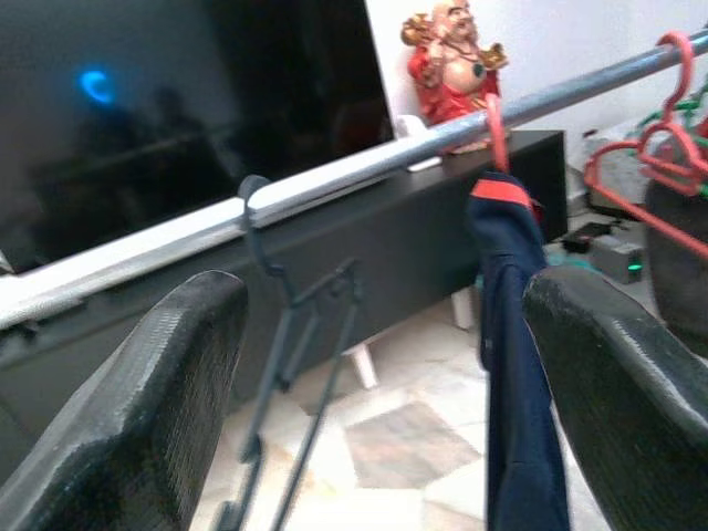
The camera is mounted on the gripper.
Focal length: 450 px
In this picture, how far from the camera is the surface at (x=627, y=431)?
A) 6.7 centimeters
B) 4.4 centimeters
A
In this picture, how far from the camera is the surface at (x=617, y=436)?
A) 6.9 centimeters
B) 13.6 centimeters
A
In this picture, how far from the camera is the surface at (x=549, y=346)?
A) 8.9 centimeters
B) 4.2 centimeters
A
